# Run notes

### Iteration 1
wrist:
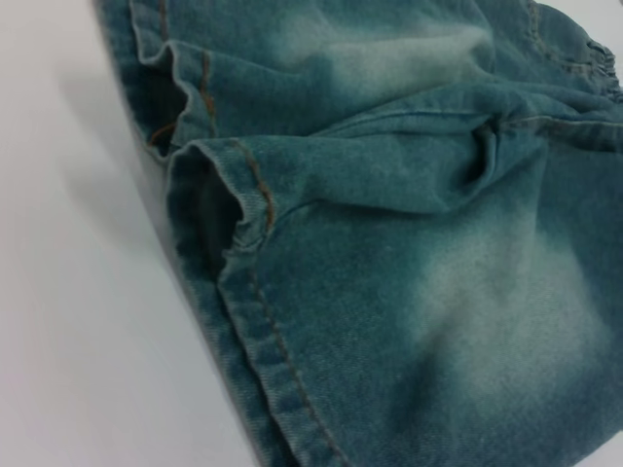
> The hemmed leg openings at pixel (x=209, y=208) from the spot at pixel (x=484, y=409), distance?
14.8 cm

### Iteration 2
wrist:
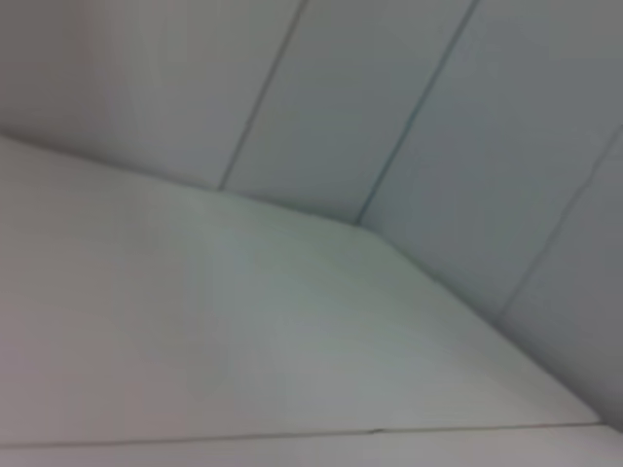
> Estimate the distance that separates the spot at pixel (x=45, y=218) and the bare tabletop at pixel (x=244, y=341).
25.7 cm
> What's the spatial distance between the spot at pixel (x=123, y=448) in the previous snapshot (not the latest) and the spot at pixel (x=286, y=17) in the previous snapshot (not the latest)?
23.9 cm
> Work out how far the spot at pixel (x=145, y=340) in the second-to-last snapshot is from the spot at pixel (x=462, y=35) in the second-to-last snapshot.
30.7 cm

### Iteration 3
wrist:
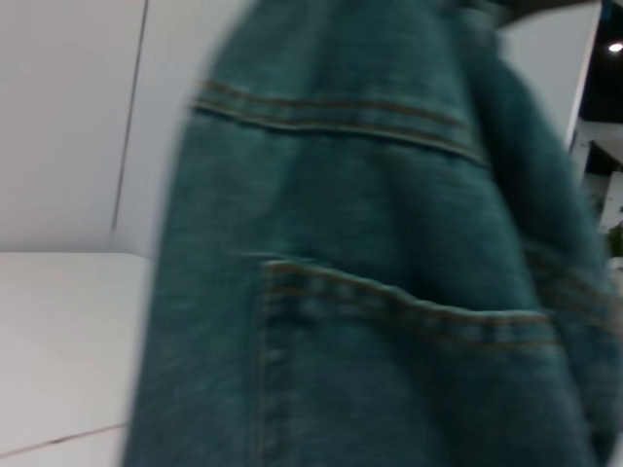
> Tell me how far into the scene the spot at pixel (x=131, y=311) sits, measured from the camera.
69.6 cm
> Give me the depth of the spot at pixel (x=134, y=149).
101.9 cm
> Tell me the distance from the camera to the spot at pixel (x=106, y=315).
66.7 cm
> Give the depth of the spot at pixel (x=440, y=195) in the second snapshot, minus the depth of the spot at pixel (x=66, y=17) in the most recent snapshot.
18.1 cm
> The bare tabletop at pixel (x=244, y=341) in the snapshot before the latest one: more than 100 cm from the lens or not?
no
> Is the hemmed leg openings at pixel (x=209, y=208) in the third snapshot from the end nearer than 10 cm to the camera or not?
no
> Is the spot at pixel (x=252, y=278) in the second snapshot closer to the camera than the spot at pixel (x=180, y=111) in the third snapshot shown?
yes
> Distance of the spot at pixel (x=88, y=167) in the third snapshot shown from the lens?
99.1 cm
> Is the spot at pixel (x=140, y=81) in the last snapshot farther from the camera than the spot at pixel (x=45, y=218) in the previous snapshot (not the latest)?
yes
